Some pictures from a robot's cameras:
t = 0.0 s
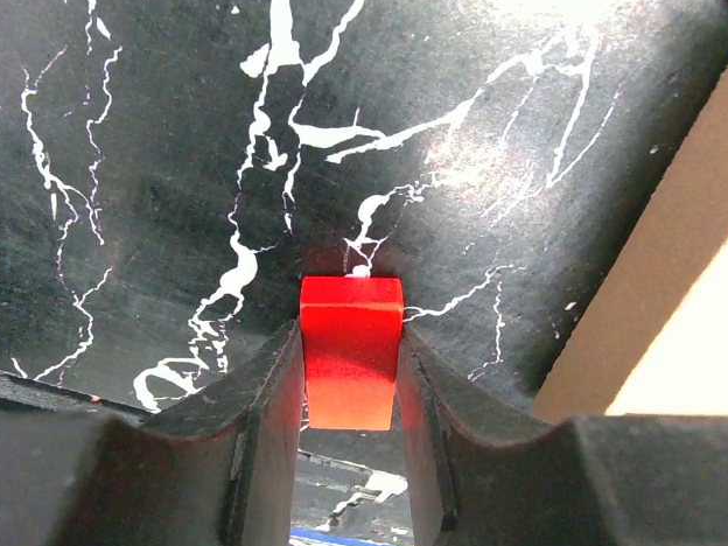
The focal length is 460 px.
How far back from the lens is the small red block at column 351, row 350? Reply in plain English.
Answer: About 137 mm from the camera.
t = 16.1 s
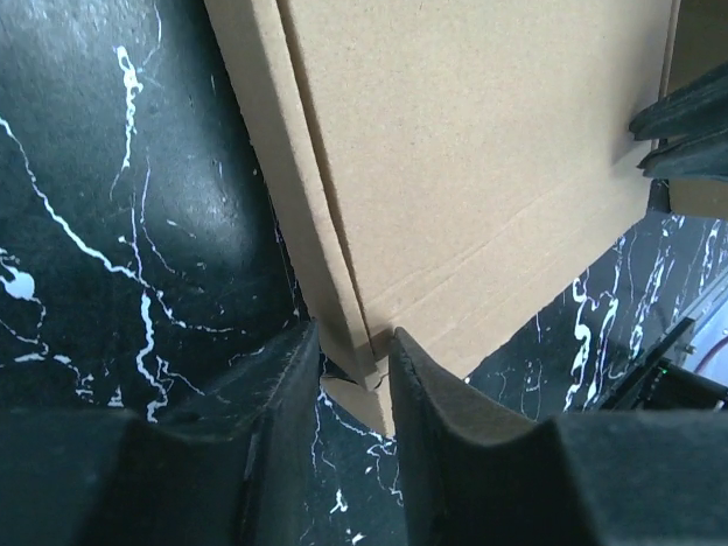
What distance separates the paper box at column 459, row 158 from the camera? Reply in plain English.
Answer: Looks like 143 mm.
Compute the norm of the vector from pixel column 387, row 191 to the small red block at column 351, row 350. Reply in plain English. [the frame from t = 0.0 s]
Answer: About 48 mm apart.
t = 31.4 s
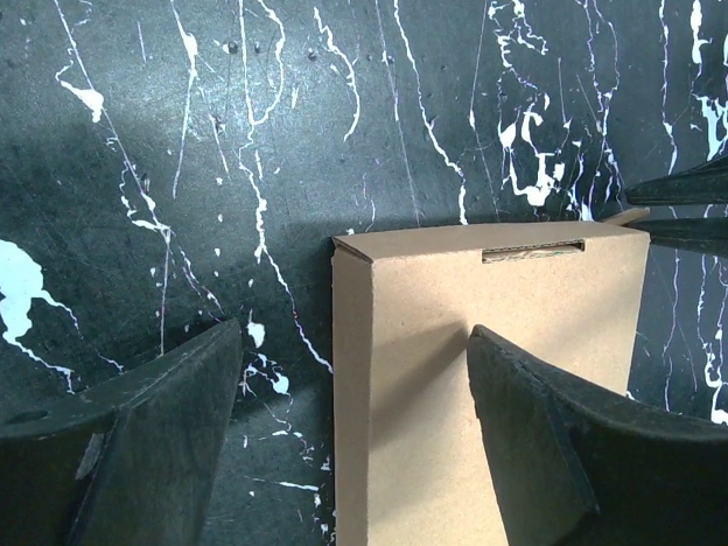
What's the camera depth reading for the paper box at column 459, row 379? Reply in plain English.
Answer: It's 153 mm away.
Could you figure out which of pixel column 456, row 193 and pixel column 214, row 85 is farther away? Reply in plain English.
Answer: Pixel column 456, row 193 sits farther back.
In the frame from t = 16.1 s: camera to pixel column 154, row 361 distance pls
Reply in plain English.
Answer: Somewhere near 133 mm.
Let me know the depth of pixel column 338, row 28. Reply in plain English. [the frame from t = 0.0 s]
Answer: Its depth is about 98 mm.
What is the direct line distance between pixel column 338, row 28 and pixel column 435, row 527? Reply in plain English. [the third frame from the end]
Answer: About 100 mm, straight-line.
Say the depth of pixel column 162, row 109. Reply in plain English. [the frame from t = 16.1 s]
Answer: Maybe 114 mm.
